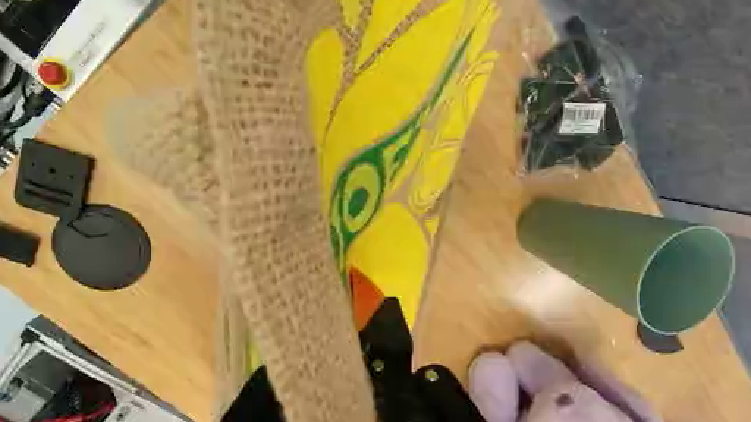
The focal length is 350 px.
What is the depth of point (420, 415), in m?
0.12
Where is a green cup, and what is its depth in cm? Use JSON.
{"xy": [665, 271], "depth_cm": 31.0}
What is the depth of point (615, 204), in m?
0.43
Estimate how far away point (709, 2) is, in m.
0.26
